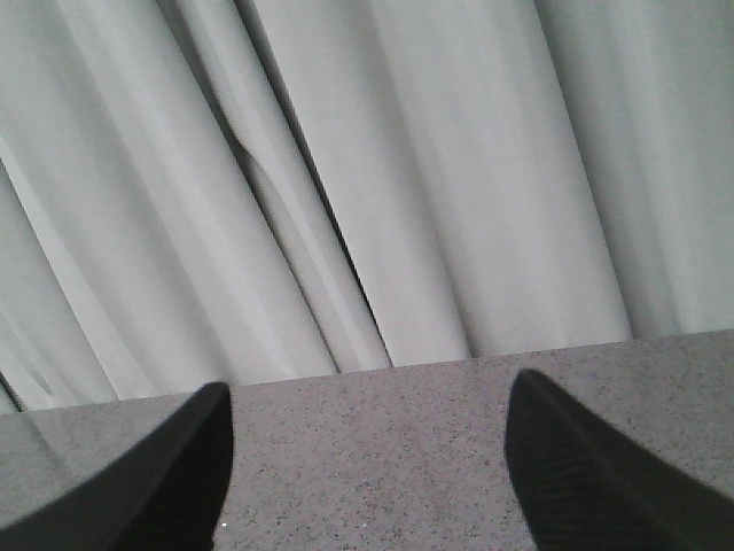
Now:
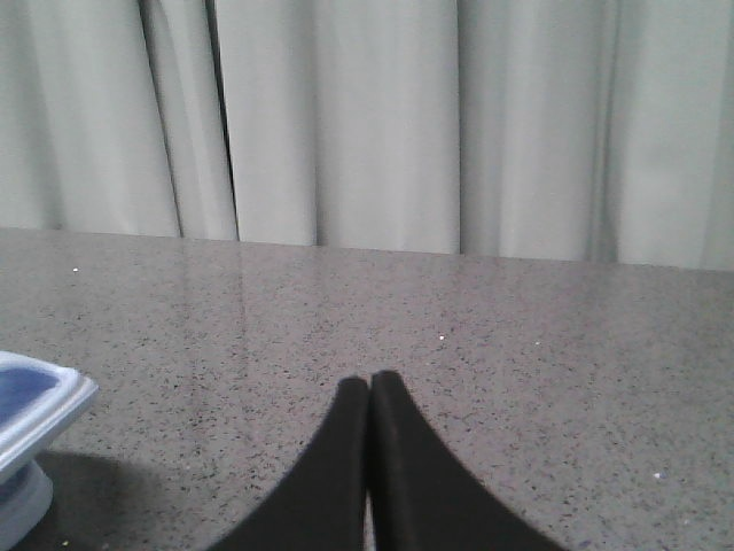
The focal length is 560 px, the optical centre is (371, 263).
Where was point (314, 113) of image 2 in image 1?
[435, 229]
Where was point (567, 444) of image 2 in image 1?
out of view
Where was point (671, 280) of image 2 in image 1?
out of view
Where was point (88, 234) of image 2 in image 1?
[256, 386]
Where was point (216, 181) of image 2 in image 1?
[356, 317]
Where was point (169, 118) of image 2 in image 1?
[298, 268]
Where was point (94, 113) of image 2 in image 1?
[232, 279]
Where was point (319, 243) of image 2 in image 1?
[474, 355]
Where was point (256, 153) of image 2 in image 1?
[388, 284]
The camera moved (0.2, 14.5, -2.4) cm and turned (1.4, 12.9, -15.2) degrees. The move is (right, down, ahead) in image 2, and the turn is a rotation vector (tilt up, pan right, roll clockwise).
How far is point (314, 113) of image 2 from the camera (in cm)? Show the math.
In image 1: (435, 229)
Lens distortion: small
With the camera's turn undone = (435, 229) rotated by (-1.4, -12.9, 15.2) degrees = (315, 244)
Disparity in y = 244 − 113 = 131 px
Pixels from centre = 244 − 263 = -19 px
Depth = (focal length × move down − pixels from centre × move ahead) ÷ disparity = (560 × 14.5 − (-19) × (-2.4)) ÷ 131 = (8120 − 45.6) ÷ 131 = 8074.4 ÷ 131 = 61.6 cm
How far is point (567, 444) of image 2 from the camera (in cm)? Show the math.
In image 1: out of view, so can't triangulate
Depth ≈ 32.0 cm
